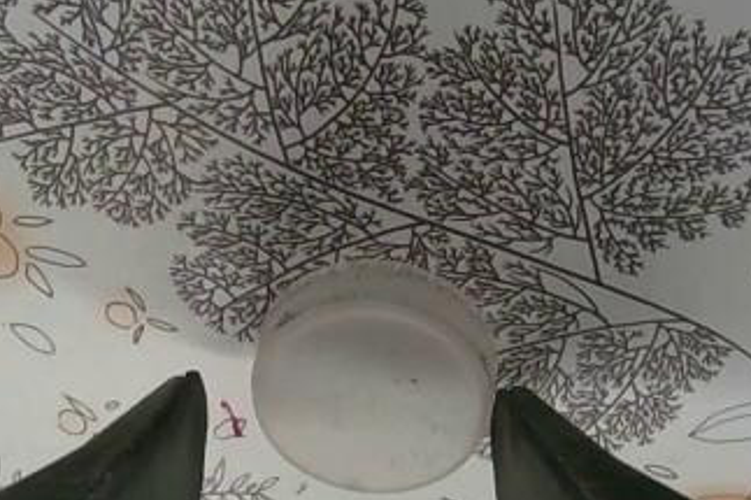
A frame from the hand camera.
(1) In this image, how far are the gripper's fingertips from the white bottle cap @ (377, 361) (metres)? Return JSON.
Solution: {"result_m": 0.017}
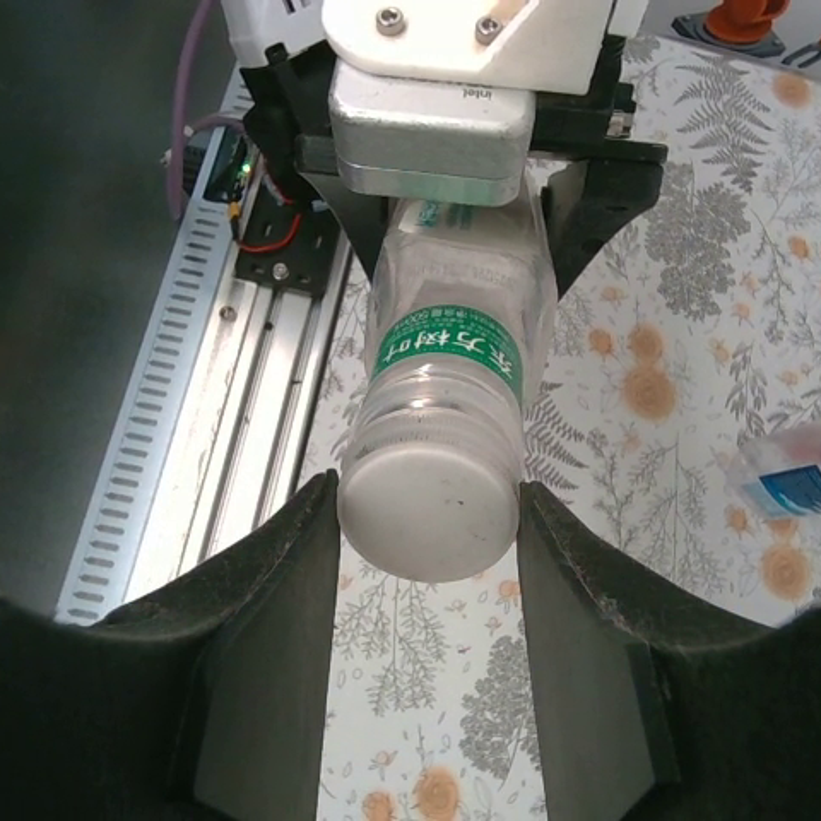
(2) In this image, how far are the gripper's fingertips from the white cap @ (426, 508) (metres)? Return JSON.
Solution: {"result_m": 0.011}
